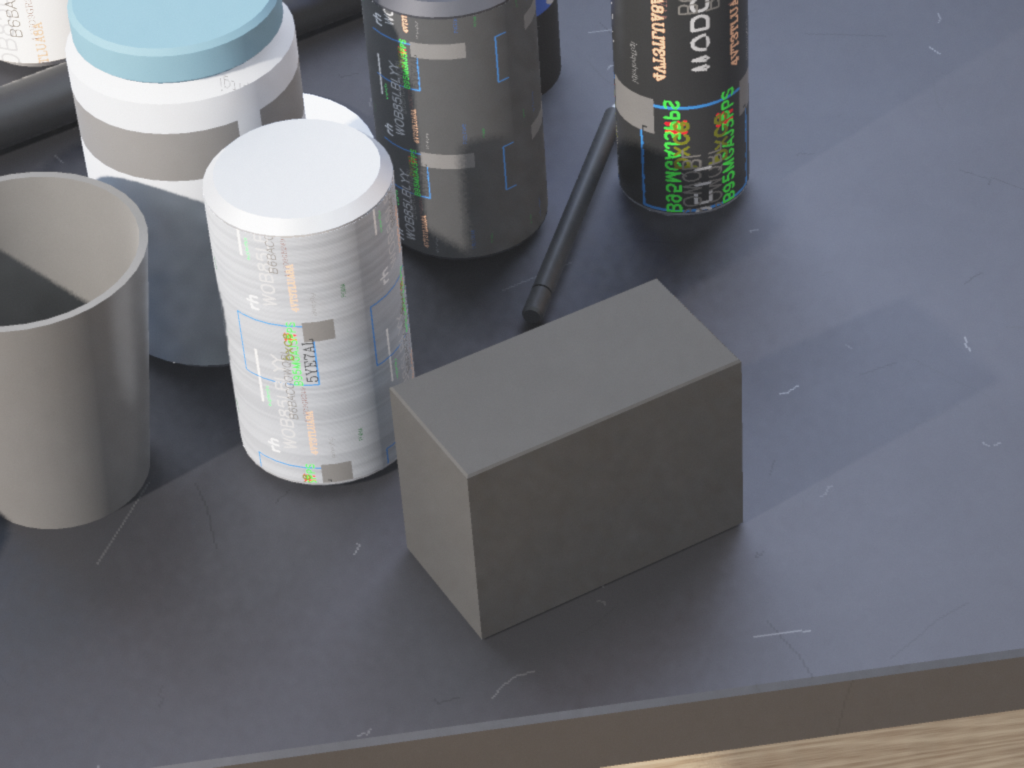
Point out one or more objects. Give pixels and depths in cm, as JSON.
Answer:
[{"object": "box", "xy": [569, 455], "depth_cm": 98.1}]

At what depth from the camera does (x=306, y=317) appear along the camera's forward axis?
3.345ft

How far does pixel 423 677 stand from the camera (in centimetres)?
100.0

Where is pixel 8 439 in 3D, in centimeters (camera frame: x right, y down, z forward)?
(-17.6, 1.9, 103.1)

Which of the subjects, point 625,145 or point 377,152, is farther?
point 625,145

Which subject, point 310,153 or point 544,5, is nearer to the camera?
point 310,153

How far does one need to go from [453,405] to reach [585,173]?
0.764 feet

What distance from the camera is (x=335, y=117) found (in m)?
1.245

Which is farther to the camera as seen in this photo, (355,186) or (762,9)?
(762,9)

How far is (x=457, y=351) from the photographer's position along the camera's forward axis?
112.9 cm

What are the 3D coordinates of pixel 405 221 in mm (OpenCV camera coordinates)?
(-42, -64, 1165)

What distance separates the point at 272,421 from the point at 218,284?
0.054 m

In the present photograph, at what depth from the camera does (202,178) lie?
106.6 centimetres

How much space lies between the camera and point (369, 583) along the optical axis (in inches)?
40.78

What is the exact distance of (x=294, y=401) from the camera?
1.045 m

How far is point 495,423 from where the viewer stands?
981 millimetres

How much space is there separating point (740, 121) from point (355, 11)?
0.715 ft

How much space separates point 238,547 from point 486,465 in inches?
5.10
